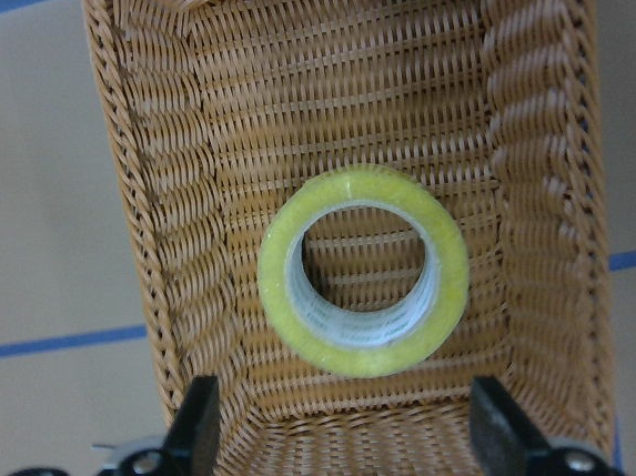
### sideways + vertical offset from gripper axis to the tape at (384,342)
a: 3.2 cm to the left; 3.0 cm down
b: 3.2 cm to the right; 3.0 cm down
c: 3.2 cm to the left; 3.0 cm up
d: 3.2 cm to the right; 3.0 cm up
b

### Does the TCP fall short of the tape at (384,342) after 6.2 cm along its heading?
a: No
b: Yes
b

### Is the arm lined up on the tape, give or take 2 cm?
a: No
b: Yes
a

